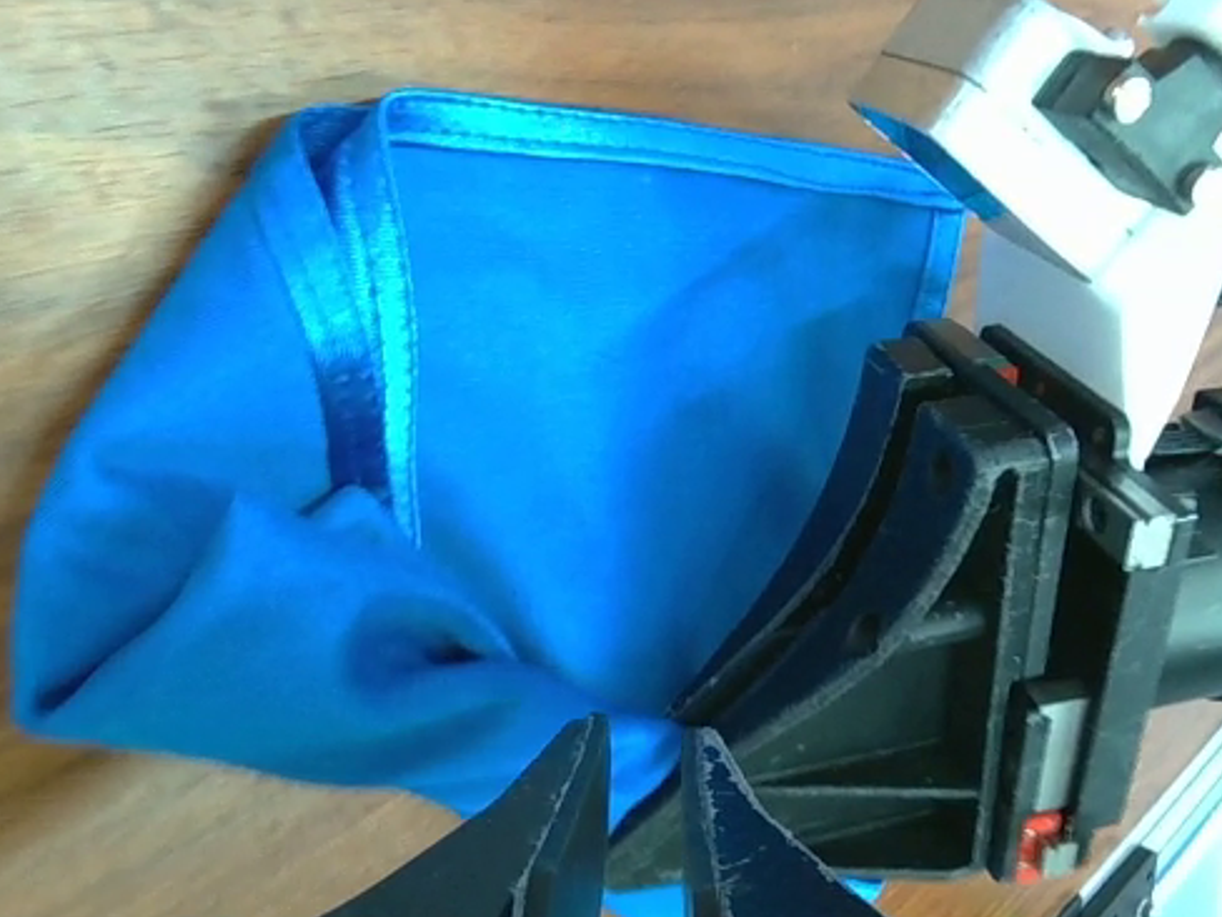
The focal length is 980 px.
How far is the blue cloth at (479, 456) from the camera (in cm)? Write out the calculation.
Physical size ≈ 12.3 cm
Opposite edges: (418, 792), (543, 107)
Apparent size = √((543 - 418)² + (792 - 107)²) = 696 px
Depth = focal length · physical size / apparent size = 980 · 12.3 / 696 = 17.3 cm
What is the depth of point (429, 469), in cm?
17.4
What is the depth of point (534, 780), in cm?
11.8
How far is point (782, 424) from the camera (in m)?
0.234
